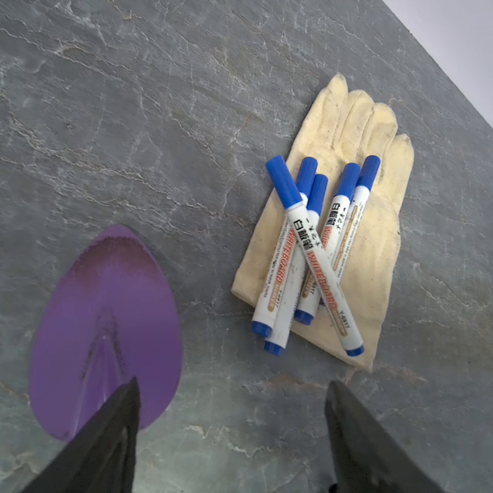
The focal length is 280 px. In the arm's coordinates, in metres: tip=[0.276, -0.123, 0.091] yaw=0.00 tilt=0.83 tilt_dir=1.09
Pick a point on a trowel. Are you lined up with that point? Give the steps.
Trowel: at (107, 323)
Spot straight below the gripper: (177, 376)
Error right in the image ≈ -0.033 m
Error up in the image ≈ 0.024 m
Image right, in the arm's axes = (cos(yaw), sin(yaw)) = (cos(0.00), sin(0.00)) = (1.000, 0.000)
Image up, in the arm's axes = (-sin(yaw), cos(yaw)) = (0.000, 1.000)
Move = error right × image right + error up × image up = -0.033 × (1.000, 0.000) + 0.024 × (0.000, 1.000) = (-0.033, 0.024) m
Target = tip + move = (0.276, -0.123) + (-0.033, 0.024) = (0.243, -0.099) m
Distance to move = √((-0.033)² + 0.024²) = 0.041 m
Lined up (within 0.02 m)? 0.041 ≥ 0.02, so no
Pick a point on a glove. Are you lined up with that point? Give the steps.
Glove: at (359, 123)
Spot straight below the gripper: (177, 376)
Error right in the image ≈ 0.175 m
Error up in the image ≈ 0.193 m
Image right, in the arm's axes = (cos(yaw), sin(yaw)) = (cos(0.00), sin(0.00)) = (1.000, 0.000)
Image up, in the arm's axes = (-sin(yaw), cos(yaw)) = (0.000, 1.000)
Move = error right × image right + error up × image up = 0.175 × (1.000, 0.000) + 0.193 × (0.000, 1.000) = (0.175, 0.193) m
Target = tip + move = (0.276, -0.123) + (0.175, 0.193) = (0.451, 0.070) m
Distance to move = √(0.175² + 0.193²) = 0.261 m
Lined up (within 0.02 m)? 0.261 ≥ 0.02, so no
